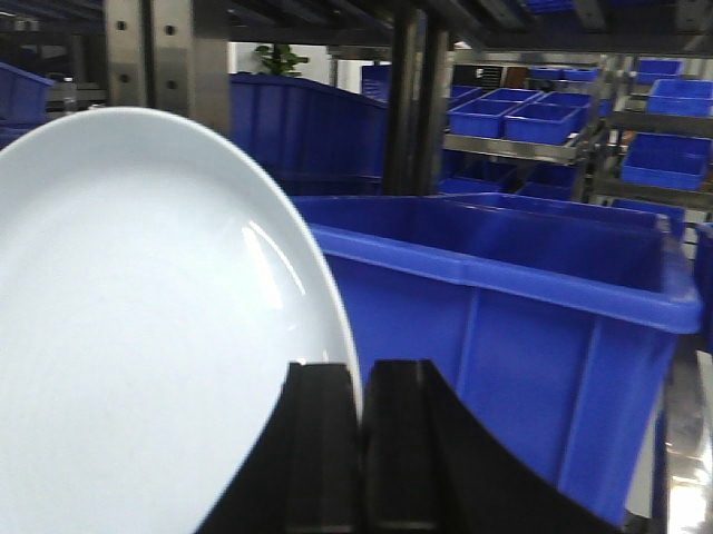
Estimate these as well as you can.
the blue bin located at column 500, row 300 depth: 32.4 centimetres
the plate located at column 145, row 333 depth value: 17.2 centimetres
which nearer the surface at column 436, row 405 or the surface at column 265, row 302: the surface at column 436, row 405
the surface at column 461, row 274 depth from viewpoint: 32.5 centimetres
the surface at column 248, row 328 camera range: 16.6 centimetres
the surface at column 254, row 460 distance from viewpoint: 8.3 centimetres
the surface at column 373, row 121 depth estimate: 111.0 centimetres
camera-to-surface at column 15, row 152 distance: 18.9 centimetres
